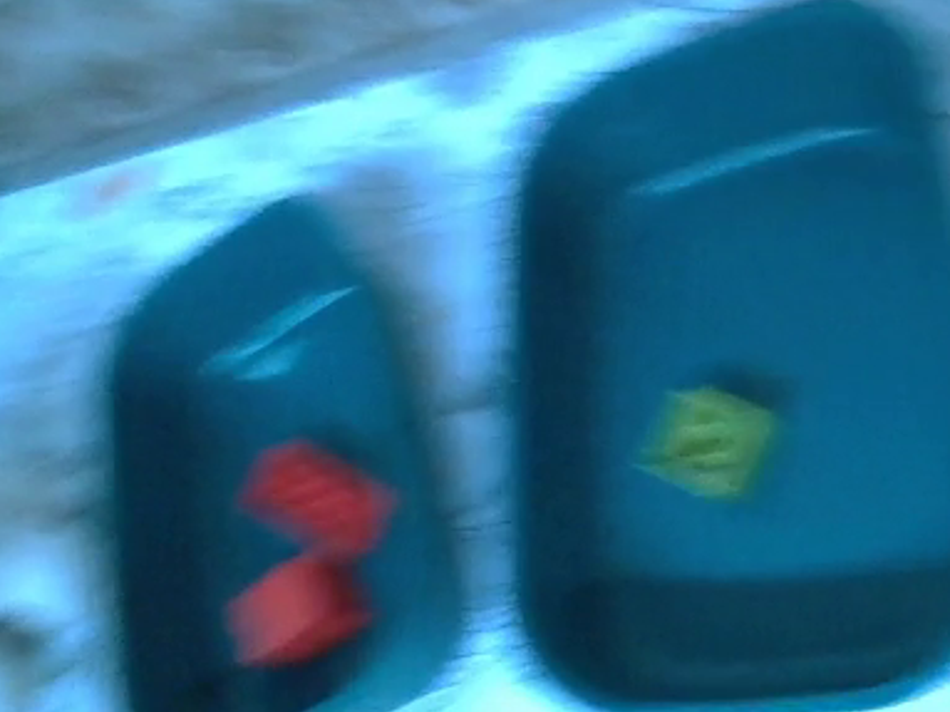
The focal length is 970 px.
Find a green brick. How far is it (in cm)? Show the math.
Position in the image: (705, 440)
Edge pixels: (662, 418), (761, 464)
Span in the image = sqrt((761 - 662)**2 + (464 - 418)**2) = 109 px
Real span ~ 4.0 cm
Depth = focal length * real span / span in the image = 970 * 4.0 / 109 = 35.6 cm
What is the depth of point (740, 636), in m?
0.351
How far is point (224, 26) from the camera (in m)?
0.576
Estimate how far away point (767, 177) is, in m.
0.396
